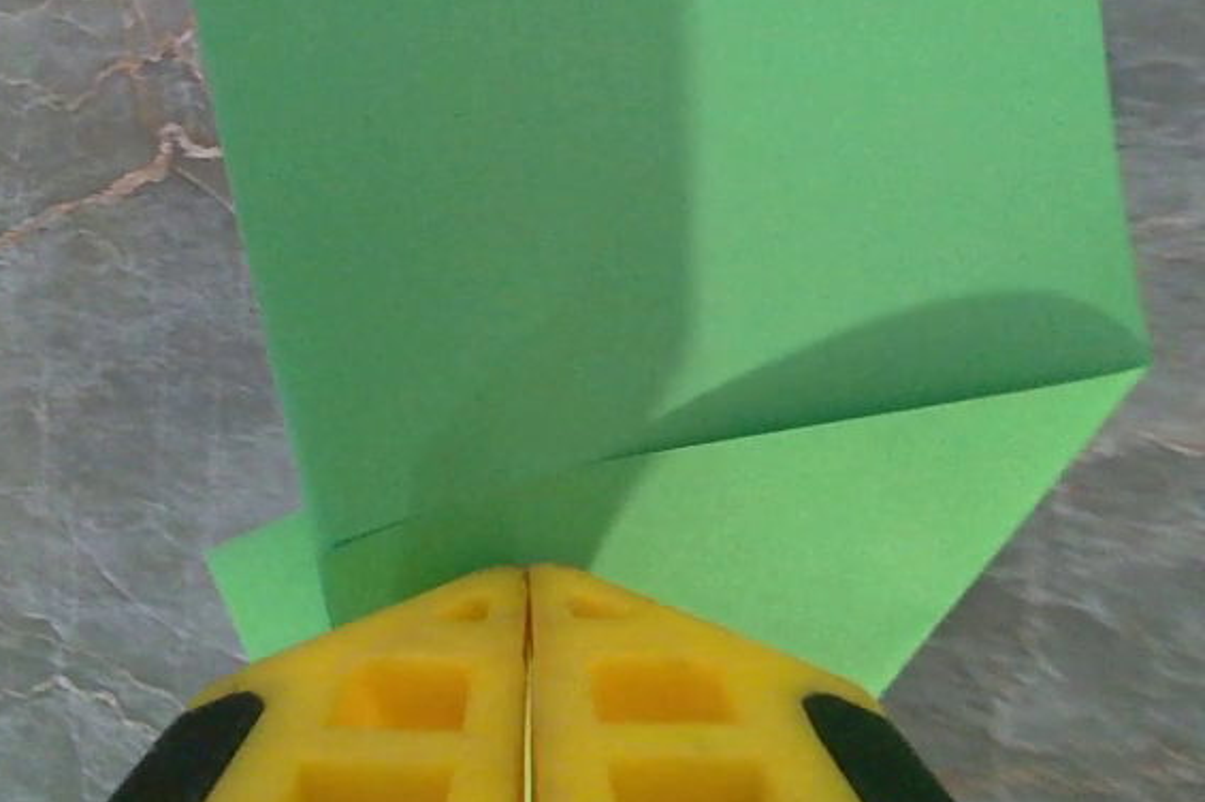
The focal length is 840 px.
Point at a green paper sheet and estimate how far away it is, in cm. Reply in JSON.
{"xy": [666, 122], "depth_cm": 10.7}
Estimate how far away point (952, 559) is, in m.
0.099
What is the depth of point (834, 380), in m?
0.102
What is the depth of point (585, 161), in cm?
11.1
